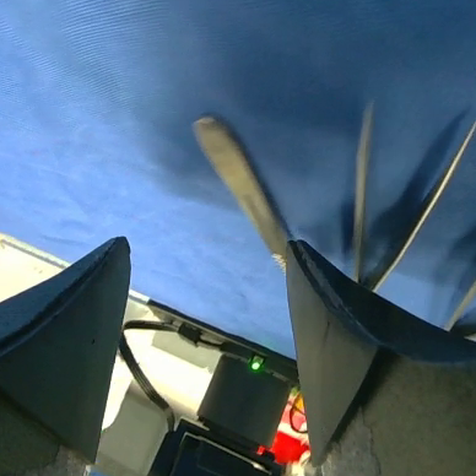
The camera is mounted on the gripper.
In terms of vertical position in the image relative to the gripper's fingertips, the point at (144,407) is further down.
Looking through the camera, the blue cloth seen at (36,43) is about 12 cm away.
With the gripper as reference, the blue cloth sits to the left.
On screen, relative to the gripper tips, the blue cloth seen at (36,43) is higher.
